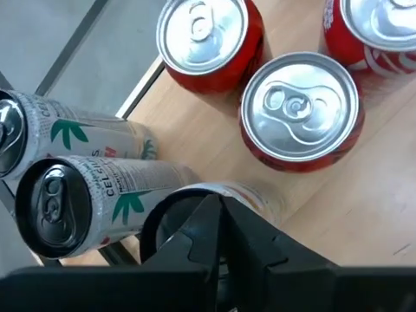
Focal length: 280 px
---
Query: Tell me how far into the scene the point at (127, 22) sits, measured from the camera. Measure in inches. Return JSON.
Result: {"estimate_in": 53}
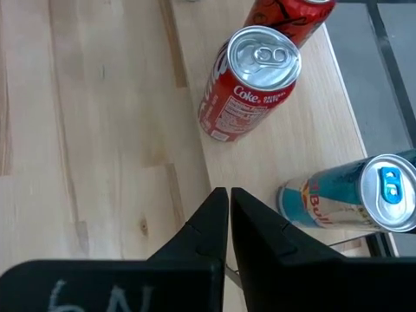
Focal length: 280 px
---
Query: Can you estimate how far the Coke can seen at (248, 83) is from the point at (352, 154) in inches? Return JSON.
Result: {"estimate_in": 8}
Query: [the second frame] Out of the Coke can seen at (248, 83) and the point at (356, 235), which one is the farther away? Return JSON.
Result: {"estimate": "point at (356, 235)"}
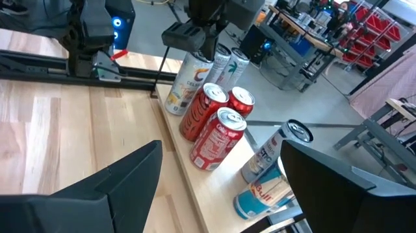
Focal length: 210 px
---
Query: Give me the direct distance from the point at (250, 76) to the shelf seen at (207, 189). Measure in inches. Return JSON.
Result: {"estimate_in": 113}
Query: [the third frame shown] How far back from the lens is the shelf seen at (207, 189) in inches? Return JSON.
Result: {"estimate_in": 15}
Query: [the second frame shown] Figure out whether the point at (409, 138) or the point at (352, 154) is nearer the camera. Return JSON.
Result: {"estimate": "point at (352, 154)"}
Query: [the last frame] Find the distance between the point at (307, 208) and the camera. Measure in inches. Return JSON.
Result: {"estimate_in": 3}
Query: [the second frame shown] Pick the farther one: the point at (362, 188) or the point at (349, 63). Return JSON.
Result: {"estimate": "point at (349, 63)"}
